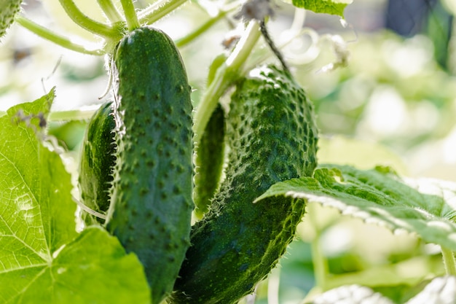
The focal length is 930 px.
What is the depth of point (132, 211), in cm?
33.1
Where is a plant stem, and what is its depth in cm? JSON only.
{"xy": [225, 78], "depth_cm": 42.6}
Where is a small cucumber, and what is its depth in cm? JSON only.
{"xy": [97, 162], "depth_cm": 38.6}
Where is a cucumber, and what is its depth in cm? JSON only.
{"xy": [209, 152], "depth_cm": 43.8}
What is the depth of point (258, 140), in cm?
39.2
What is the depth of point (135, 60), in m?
0.362
